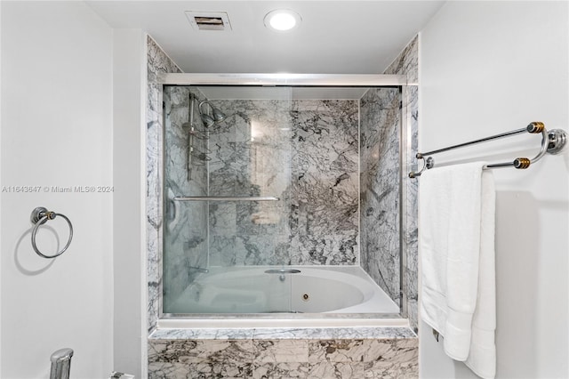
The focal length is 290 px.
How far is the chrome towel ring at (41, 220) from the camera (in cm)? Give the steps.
Edge pixels: (45, 208), (45, 258)
Real size ~ 18.8 cm
Size in the image = 258 - 208 = 50 px
Distance from the camera = focal length * real size / size in the image = 290 * 18.8 / 50 = 109.0 cm
